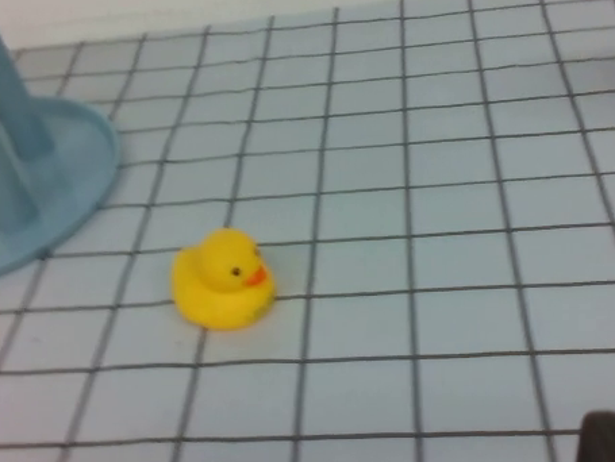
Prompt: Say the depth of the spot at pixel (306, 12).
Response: About 56.1 centimetres

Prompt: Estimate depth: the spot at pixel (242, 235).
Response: About 33.9 centimetres

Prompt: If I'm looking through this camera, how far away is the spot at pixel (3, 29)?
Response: About 56.8 centimetres

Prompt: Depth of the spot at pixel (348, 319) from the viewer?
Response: About 34.5 centimetres

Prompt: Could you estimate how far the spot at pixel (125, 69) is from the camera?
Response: About 53.4 centimetres

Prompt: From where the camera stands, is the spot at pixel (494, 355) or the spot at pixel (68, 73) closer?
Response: The spot at pixel (494, 355)

